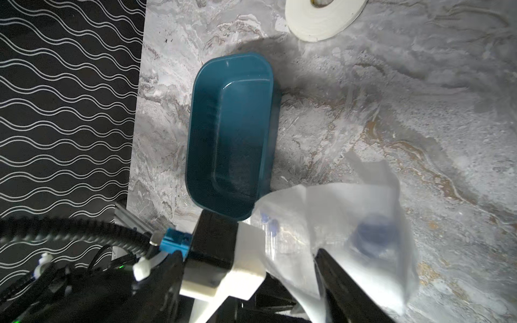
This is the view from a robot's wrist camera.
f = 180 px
- sideways and up-down gripper shift to the white tape roll: 96 mm to the right; 136 mm up
- tool tip to the white tape roll along axis: 269 mm
